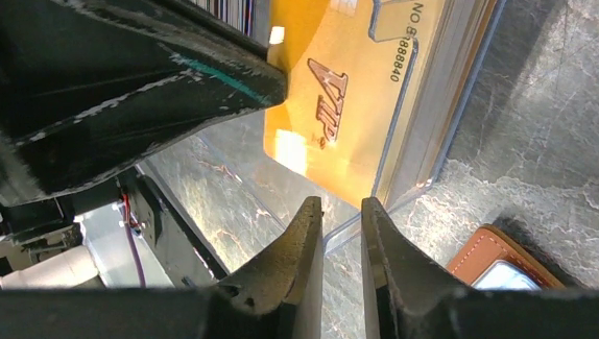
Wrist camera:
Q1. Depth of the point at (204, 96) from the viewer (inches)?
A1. 5.8 inches

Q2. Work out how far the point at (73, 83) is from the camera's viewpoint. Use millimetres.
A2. 128 millimetres

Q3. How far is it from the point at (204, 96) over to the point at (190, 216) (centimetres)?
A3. 33.0 centimetres

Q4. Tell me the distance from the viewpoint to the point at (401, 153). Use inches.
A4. 5.6 inches

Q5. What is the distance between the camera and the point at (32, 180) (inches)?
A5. 5.1 inches

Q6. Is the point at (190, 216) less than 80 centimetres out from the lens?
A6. yes

